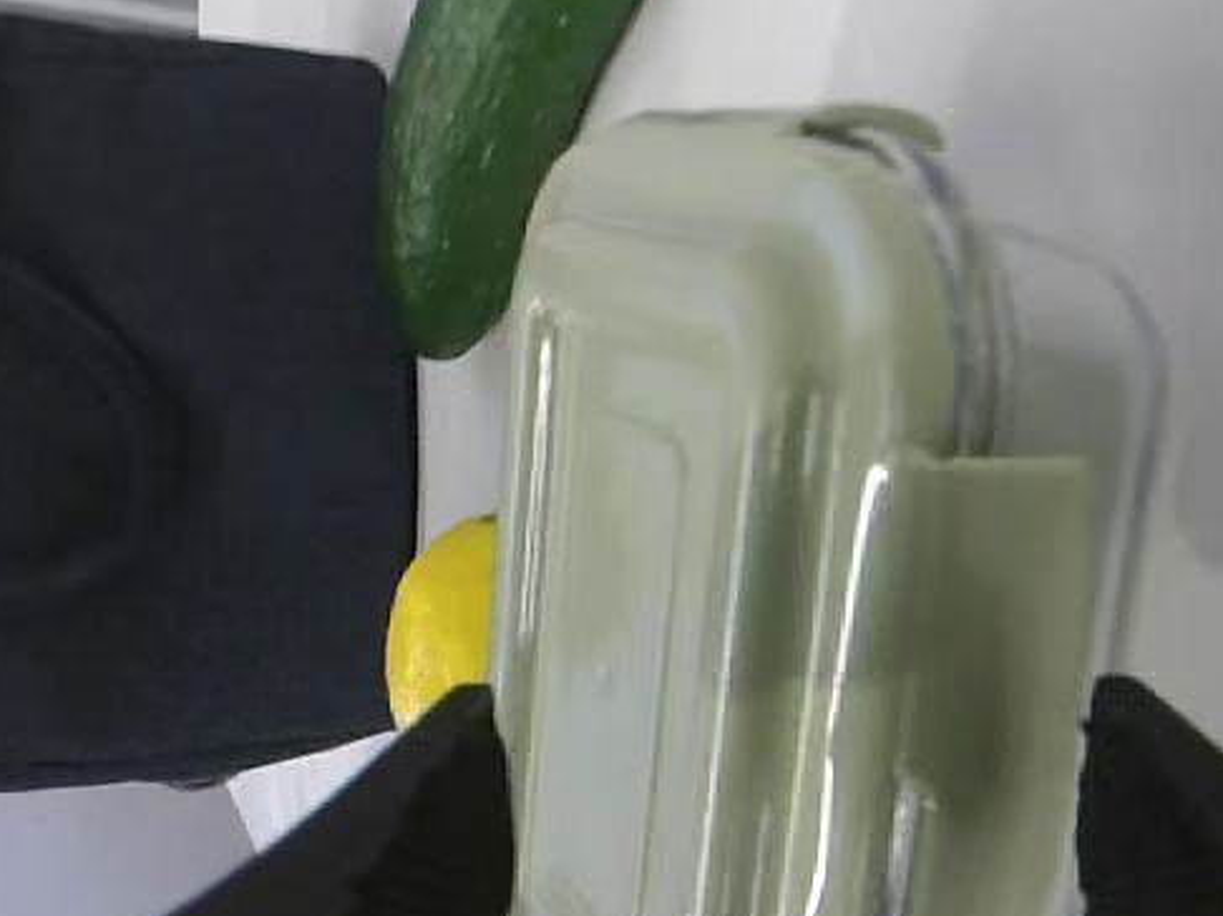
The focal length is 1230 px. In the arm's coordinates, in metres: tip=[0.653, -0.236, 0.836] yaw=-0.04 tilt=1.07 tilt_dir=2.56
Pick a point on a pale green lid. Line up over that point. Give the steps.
Pale green lid: pixel (746, 655)
Where the gripper would land: (797, 764)
Error right in the picture: about -0.004 m
Error up in the picture: about 0.010 m
Picture right, in the arm's axes = (cos(yaw), sin(yaw)) = (cos(-0.04), sin(-0.04)) = (0.999, -0.040)
Picture up, in the arm's axes = (-sin(yaw), cos(yaw)) = (0.040, 0.999)
Move = error right * picture right + error up * picture up = -0.004 * (0.999, -0.040) + 0.010 * (0.040, 0.999) = (-0.004, 0.010) m
Target = tip + move = (0.653, -0.236) + (-0.004, 0.010) = (0.649, -0.226) m
Length of the move = sqrt((-0.004)^2 + 0.010^2) = 0.011 m
Already lined up (within 0.02 m)? 0.011 < 0.02, so yes
